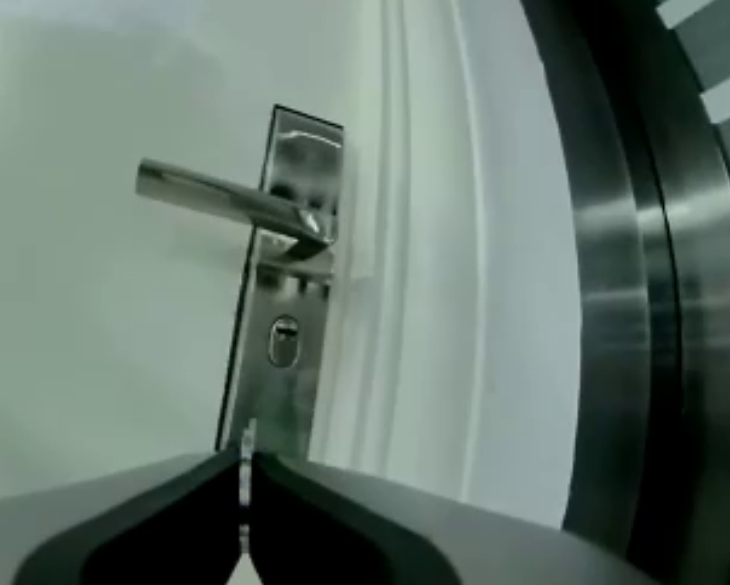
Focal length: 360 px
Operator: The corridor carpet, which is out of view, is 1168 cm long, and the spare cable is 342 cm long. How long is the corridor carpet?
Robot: 1168 cm
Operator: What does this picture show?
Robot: It shows a gripper in front of a pale door with a shiny metal handle and lock plate.
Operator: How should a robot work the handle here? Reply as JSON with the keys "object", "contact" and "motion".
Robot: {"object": "lever handle", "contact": "near the free end, away from the pivot", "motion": "press down gently until it stops, then move the door without forcing it"}
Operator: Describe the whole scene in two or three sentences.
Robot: A pale door with a shiny metal lever handle on a tall plate fills much of the view, with a keyhole below the lever. To the right are a light moulded frame and dark, shiny metal panels. The dark fingers of a gripper come in from the bottom, with a thin metallic strip between them.
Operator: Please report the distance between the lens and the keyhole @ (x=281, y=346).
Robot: 25.8 cm
